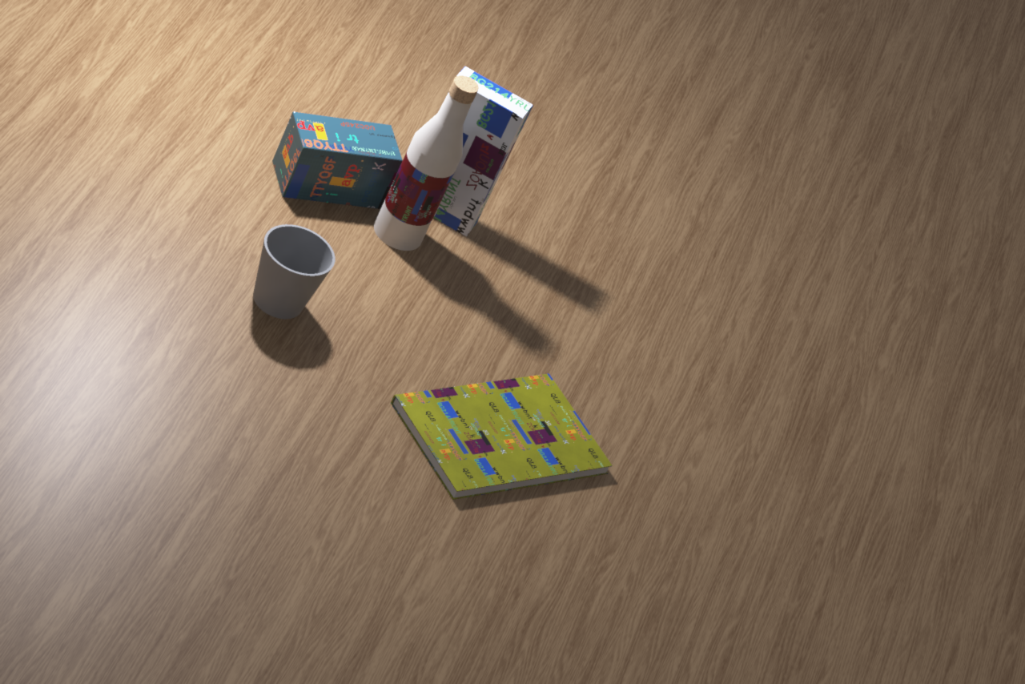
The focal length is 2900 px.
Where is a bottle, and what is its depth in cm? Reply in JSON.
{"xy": [426, 171], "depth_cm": 332.0}
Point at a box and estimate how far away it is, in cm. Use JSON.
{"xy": [336, 160], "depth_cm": 336.5}
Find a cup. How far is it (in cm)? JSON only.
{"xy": [291, 270], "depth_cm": 316.8}
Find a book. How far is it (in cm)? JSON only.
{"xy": [500, 435], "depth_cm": 319.9}
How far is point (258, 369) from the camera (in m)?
3.151
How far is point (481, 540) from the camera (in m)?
3.085
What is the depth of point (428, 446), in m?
3.142
